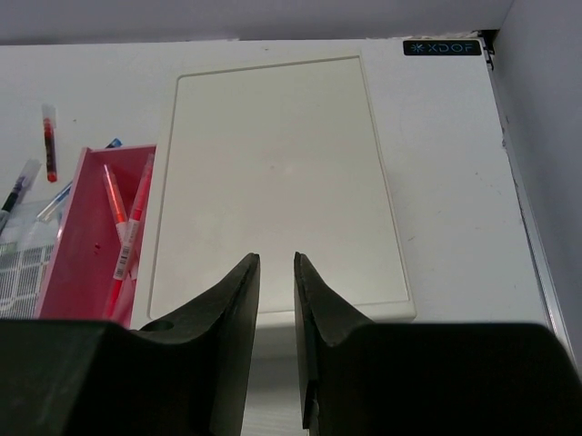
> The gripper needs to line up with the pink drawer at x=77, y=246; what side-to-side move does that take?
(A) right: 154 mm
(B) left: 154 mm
B
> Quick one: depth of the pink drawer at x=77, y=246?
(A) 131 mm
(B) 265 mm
B
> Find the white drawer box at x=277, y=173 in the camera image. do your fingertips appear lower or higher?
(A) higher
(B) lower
B
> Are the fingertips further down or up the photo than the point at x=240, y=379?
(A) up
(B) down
A
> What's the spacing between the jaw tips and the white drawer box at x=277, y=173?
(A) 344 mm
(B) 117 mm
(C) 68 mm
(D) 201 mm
B
